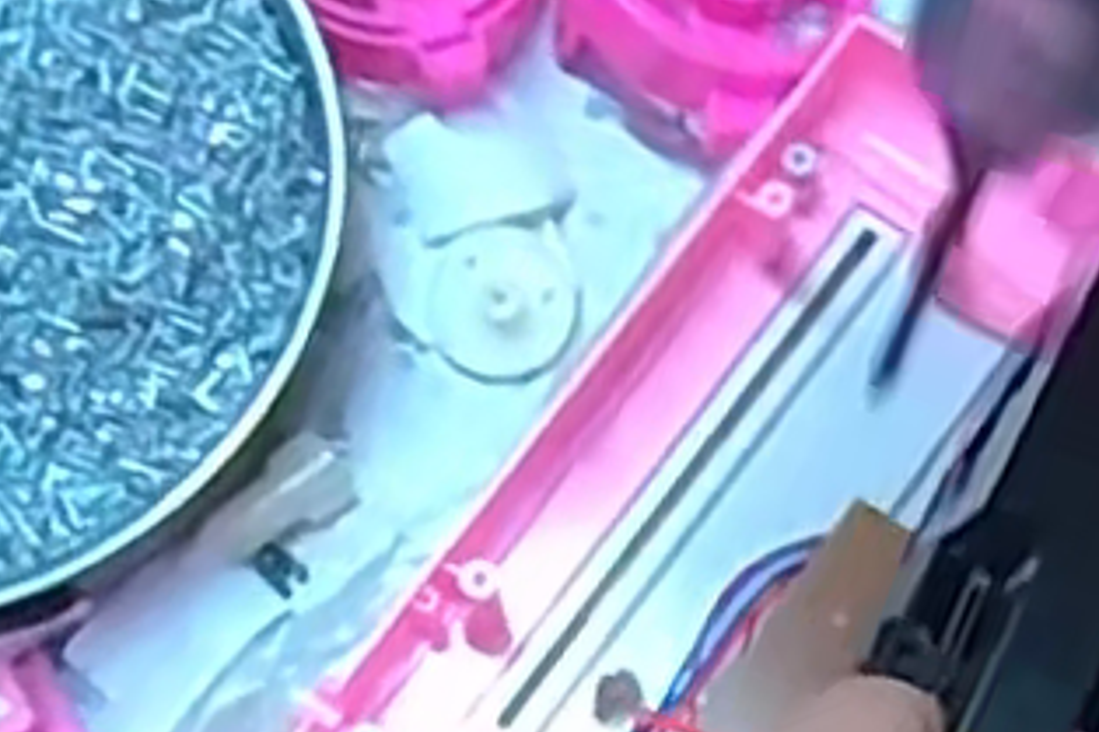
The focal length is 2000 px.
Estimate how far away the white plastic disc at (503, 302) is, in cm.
31.4
